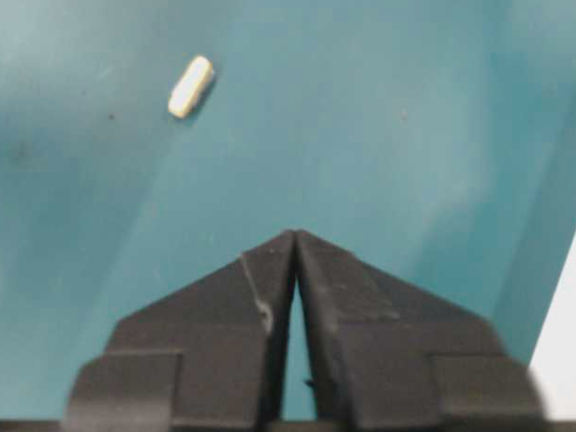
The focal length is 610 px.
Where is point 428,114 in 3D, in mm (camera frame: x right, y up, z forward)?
(66, 47, 287)

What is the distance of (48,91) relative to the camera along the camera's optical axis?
258 millimetres

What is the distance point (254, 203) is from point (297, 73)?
0.07 metres

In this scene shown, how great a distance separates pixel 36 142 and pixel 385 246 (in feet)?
0.50

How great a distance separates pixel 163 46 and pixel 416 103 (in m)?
0.12

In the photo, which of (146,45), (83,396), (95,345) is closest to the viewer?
(83,396)

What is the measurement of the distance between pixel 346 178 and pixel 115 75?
4.35 inches

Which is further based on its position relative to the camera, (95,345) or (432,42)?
(432,42)

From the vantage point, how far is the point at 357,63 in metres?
0.29

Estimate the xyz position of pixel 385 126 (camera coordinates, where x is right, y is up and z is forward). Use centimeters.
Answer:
(4.5, 4.1, 28.1)

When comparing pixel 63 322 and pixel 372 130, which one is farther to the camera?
pixel 372 130

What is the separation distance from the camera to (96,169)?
252mm

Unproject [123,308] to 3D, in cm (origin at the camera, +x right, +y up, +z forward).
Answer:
(-6.5, -3.6, 23.7)

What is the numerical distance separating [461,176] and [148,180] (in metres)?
0.14

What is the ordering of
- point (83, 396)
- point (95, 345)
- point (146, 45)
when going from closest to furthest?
point (83, 396) → point (95, 345) → point (146, 45)

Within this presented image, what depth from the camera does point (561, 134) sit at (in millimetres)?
295

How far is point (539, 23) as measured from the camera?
1.026ft

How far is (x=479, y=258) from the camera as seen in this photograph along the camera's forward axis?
268 millimetres

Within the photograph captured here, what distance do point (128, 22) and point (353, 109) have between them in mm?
109

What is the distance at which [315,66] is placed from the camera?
284 mm

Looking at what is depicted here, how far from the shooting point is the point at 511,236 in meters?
0.27

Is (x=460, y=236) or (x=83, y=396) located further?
(x=460, y=236)

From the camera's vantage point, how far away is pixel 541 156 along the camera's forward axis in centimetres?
28.9
